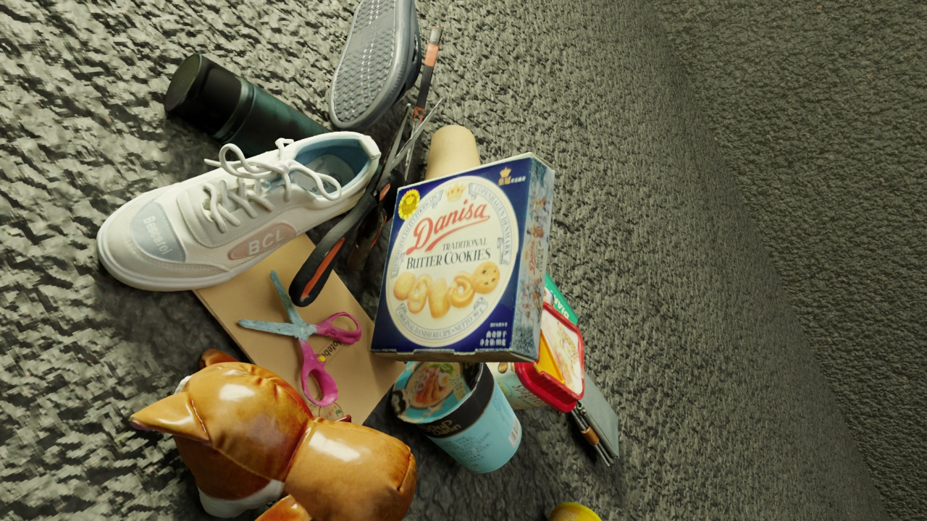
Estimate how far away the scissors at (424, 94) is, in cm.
79.7
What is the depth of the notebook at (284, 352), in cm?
61.8
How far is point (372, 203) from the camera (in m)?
0.595
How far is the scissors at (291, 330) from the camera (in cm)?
60.1
